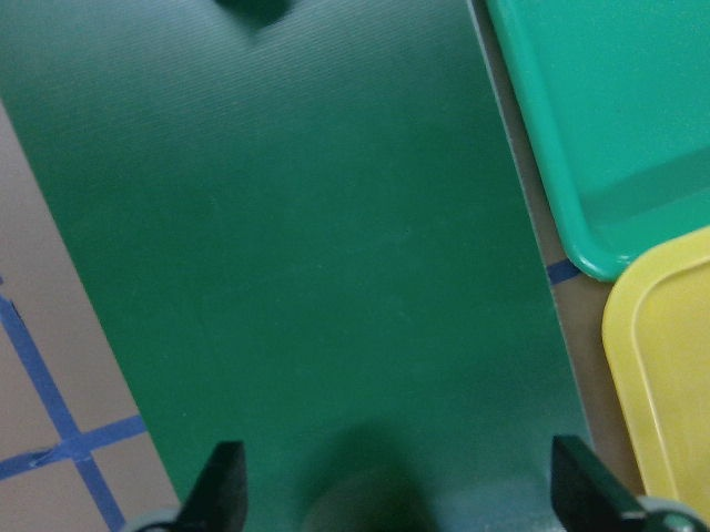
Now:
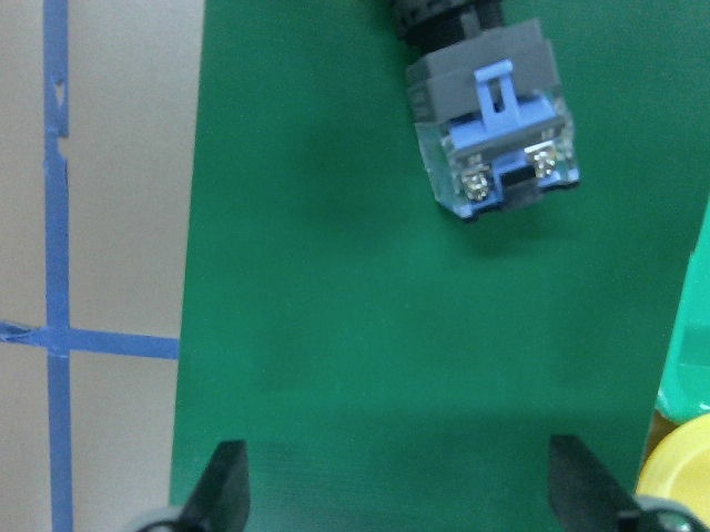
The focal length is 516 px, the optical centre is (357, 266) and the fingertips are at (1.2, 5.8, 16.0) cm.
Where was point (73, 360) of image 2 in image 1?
[96, 457]
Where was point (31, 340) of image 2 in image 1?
[55, 457]
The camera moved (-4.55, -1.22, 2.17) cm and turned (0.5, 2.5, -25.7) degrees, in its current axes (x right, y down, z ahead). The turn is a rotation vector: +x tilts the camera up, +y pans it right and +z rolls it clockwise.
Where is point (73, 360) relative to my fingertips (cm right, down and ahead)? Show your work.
In image 1: (96, 457)
Lens distortion: small
Without the rotation = (96, 457) rotated by (-0.5, -2.5, 25.7) degrees = (7, 326)
Disparity in x = 7 - 73 = -66 px
Pixels from centre = 7 - 357 = -350 px
Depth = (focal length * move right - pixels from centre * move ahead) / disparity = (516 * (-4.55) - (-350) * 2.17) / (-66) = (-2347.8 - (-759.5)) / (-66) = -1588.3 / (-66) = 24.1 cm
Right of the camera = (x - centre x) * depth / focal length = (73 - 357) * 24.1 / 516 = -13.3 cm
Down from the camera = (y - centre y) * depth / focal length = (360 - 266) * 24.1 / 516 = 4.4 cm
Offset = (right, down, depth) - fingertips = (-13.3, 4.4, 24.1) - (1.2, 5.8, 16.0) = (-14.5, -1.4, 8.1) cm
Between the fingers? no
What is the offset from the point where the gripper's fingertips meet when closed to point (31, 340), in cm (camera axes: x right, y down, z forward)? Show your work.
In image 1: (55, 457)
Lens distortion: small
Without the rotation = (55, 457) rotated by (-0.5, -2.5, 25.7) degrees = (-33, 308)
Disparity in x = -33 - 31 = -64 px
Pixels from centre = -33 - 357 = -390 px
Depth = (focal length * move right - pixels from centre * move ahead) / disparity = (516 * (-4.55) - (-390) * 2.17) / (-64) = (-2347.8 - (-846.3)) / (-64) = -1501.5 / (-64) = 23.5 cm
Right of the camera = (x - centre x) * depth / focal length = (31 - 357) * 23.5 / 516 = -14.8 cm
Down from the camera = (y - centre y) * depth / focal length = (340 - 266) * 23.5 / 516 = 3.4 cm
Offset = (right, down, depth) - fingertips = (-14.8, 3.4, 23.5) - (1.2, 5.8, 16.0) = (-16.0, -2.4, 7.5) cm
Between the fingers? no
